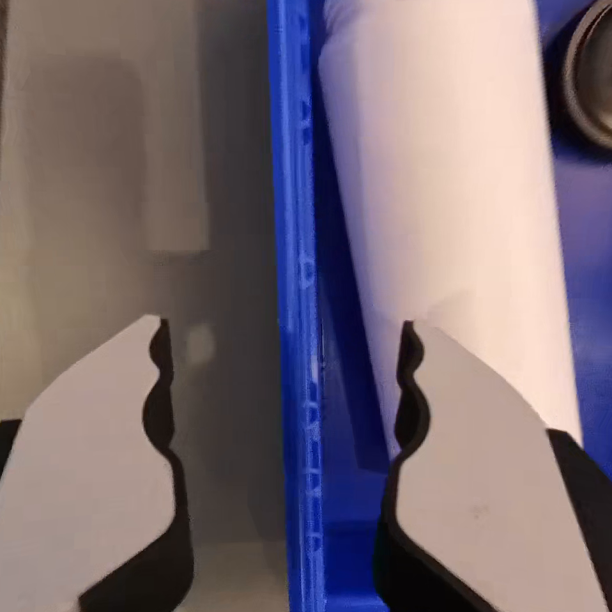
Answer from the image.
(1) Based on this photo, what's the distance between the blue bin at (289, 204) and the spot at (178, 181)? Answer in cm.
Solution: Around 11.9cm
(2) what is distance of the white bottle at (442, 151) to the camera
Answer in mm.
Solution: Around 167mm
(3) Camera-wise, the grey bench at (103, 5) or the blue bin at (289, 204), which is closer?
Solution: The blue bin
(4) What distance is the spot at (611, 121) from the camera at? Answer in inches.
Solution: Around 8.4in
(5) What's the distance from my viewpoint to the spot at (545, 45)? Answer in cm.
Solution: Around 22.6cm
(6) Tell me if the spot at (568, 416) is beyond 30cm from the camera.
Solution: Nope
